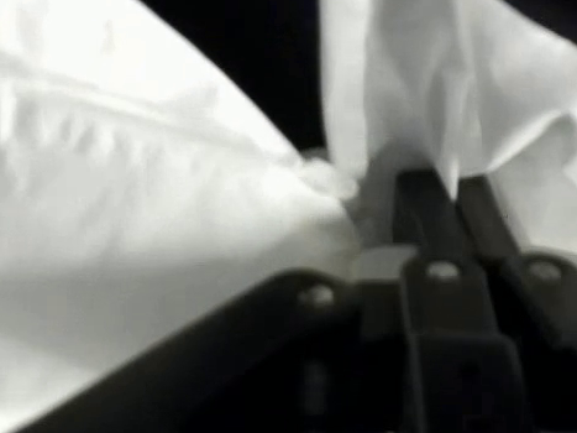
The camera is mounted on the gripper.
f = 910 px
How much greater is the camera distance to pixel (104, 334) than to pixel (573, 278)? About 3.5 centimeters
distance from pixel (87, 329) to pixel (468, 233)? About 6.9 centimeters
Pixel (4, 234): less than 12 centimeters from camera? No
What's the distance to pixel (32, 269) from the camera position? About 16.3 centimeters
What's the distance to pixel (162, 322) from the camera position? About 16.3 centimeters
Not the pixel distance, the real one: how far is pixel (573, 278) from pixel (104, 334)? About 8.1 centimeters
